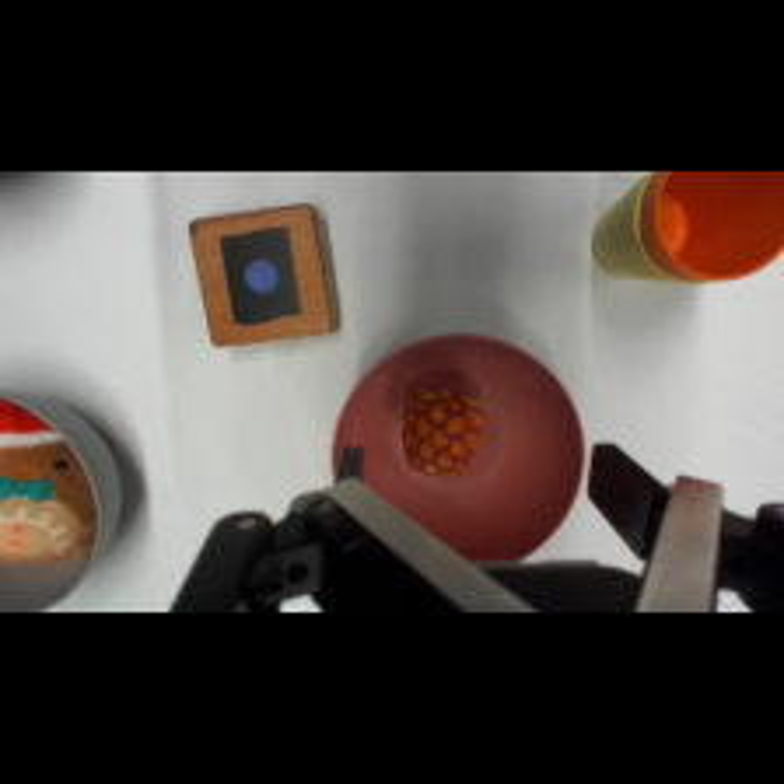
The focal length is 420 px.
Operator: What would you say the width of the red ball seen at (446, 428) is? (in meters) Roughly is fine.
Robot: Best guess: 0.06 m.
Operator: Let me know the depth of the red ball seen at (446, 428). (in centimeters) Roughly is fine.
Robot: It's about 34 cm away.
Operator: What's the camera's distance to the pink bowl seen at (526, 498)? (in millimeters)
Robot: The camera is 331 mm from the pink bowl seen at (526, 498).
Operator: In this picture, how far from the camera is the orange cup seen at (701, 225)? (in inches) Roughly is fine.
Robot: Somewhere near 11 in.
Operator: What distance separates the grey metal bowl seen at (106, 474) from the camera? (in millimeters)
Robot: I'd say 317 mm.
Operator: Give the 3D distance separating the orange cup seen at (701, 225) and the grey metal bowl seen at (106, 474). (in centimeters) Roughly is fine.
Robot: roughly 46 cm
